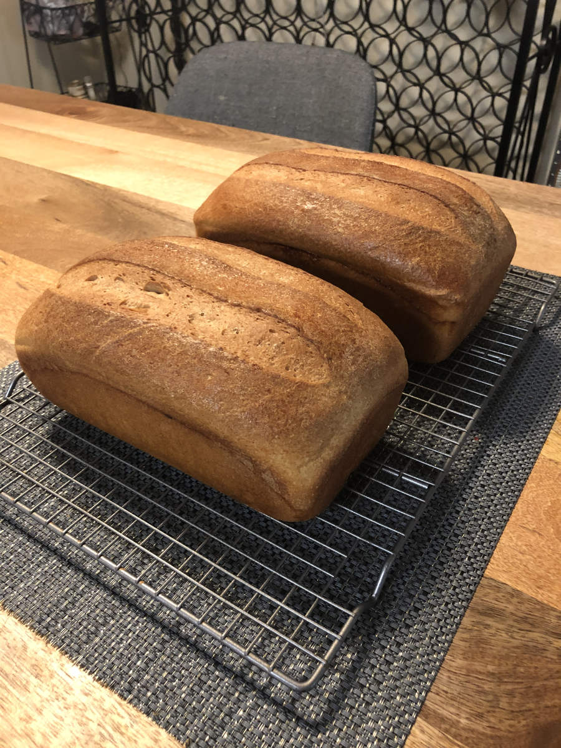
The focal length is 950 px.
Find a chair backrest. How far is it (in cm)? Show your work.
Position in the image: (281, 92)
Edges: (178, 80), (375, 102)
Size in pixels = sqrt((375 - 178)^2 + (102 - 80)^2) = 198 px
True size: about 43.0 cm
Distance from the camera = focal length * true size / size in pixels = 950 * 43.0 / 198 = 206.3 cm
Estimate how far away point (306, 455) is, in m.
0.93
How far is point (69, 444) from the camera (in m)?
1.10
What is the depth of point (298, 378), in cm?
94.7
